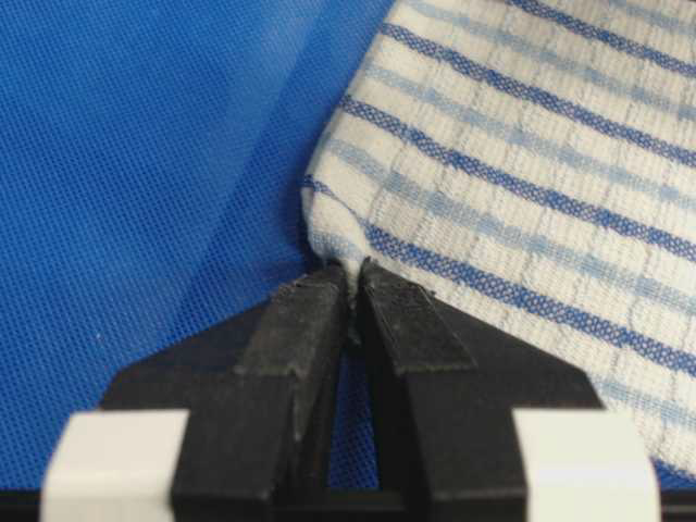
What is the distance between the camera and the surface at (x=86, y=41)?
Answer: About 18.1 cm.
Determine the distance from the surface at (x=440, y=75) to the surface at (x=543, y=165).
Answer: 3.6 cm
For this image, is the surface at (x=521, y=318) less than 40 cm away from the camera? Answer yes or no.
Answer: yes
